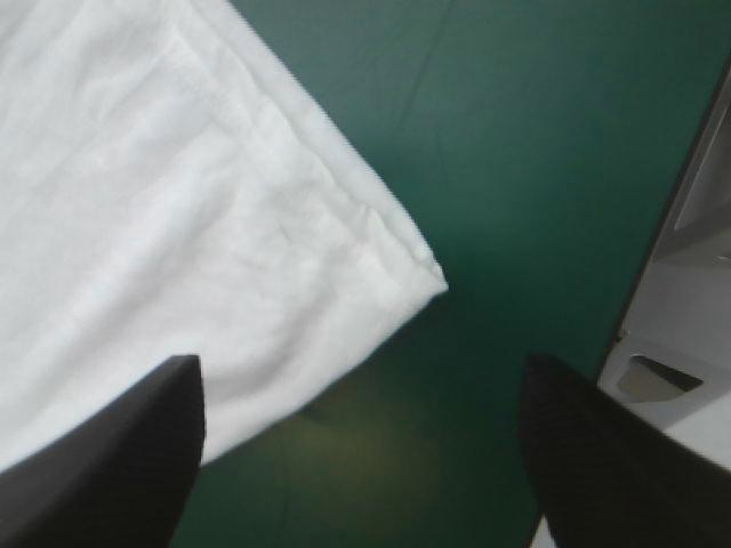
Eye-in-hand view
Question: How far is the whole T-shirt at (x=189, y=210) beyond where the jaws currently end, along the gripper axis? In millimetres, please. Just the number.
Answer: 84

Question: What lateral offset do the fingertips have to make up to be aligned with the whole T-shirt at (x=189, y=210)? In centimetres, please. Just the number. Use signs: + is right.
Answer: -5.9

